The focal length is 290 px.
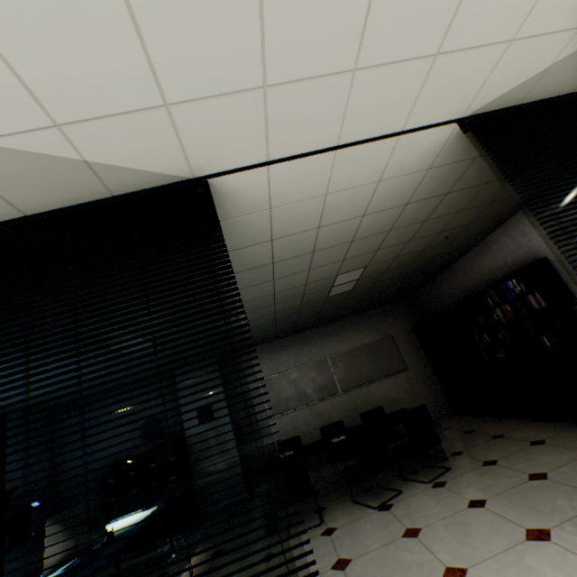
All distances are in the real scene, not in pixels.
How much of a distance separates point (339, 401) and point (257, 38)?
696cm

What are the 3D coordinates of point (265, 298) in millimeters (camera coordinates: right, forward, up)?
(-348, 4363, -157)

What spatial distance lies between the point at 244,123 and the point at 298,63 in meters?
0.40

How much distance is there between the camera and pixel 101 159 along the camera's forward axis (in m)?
1.55

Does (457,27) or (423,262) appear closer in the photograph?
(457,27)

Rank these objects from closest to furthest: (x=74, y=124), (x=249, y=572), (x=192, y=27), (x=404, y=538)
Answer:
(x=192, y=27) → (x=74, y=124) → (x=404, y=538) → (x=249, y=572)

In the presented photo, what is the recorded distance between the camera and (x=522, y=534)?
2320 millimetres

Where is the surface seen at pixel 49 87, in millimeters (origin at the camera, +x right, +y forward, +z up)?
(-996, 1200, 835)

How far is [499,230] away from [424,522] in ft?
14.4

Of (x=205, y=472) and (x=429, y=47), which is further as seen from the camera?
(x=205, y=472)

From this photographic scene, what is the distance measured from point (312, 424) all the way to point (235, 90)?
6.77 meters

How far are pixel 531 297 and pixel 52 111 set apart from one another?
5543 millimetres

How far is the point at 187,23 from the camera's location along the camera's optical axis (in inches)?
45.4

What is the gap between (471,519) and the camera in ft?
8.95

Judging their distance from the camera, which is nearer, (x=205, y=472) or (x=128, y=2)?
(x=128, y=2)

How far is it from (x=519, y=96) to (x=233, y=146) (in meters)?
2.15

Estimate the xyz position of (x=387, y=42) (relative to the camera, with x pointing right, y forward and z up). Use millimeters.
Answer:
(504, 1474, 1255)

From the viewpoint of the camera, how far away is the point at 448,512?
9.75ft

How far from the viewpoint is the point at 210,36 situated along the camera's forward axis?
1216mm

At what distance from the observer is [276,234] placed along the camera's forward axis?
281cm

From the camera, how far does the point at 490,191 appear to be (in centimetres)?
346

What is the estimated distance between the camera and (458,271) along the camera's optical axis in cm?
598

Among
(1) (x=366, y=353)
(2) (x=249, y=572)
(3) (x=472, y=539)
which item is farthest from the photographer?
(1) (x=366, y=353)
